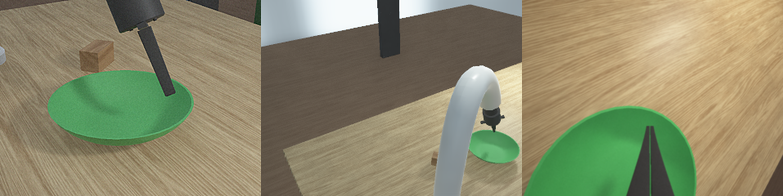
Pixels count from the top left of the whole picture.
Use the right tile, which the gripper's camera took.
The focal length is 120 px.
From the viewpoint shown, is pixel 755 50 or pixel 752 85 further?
pixel 755 50

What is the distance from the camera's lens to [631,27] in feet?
0.69

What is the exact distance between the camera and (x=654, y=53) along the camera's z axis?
0.713 feet

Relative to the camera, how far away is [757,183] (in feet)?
0.84

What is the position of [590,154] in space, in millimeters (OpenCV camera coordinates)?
(-81, 73, 152)

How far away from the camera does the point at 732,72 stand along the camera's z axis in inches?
11.24

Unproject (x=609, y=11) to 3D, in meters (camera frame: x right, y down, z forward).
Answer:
(-0.073, -0.149, 0.199)

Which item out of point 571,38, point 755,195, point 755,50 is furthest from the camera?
point 755,50

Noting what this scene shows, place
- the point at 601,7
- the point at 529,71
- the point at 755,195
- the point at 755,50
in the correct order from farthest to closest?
1. the point at 755,50
2. the point at 755,195
3. the point at 601,7
4. the point at 529,71

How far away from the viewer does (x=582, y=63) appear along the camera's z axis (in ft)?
0.56

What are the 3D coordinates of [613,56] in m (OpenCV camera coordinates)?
(-0.064, -0.067, 0.189)

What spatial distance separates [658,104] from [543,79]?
0.17m

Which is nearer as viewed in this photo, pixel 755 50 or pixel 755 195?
pixel 755 195

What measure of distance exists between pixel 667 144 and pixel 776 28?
55.5 centimetres

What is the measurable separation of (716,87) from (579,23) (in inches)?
11.16

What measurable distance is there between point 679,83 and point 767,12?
18.12 inches

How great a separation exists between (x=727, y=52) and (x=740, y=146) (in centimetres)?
22.4

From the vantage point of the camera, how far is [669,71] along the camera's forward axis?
8.76 inches

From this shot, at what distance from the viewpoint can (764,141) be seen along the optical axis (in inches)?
11.27

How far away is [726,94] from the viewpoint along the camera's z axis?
26.6 centimetres

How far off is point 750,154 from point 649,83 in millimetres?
282

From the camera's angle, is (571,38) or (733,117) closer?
(571,38)

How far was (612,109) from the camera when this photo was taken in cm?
14.1
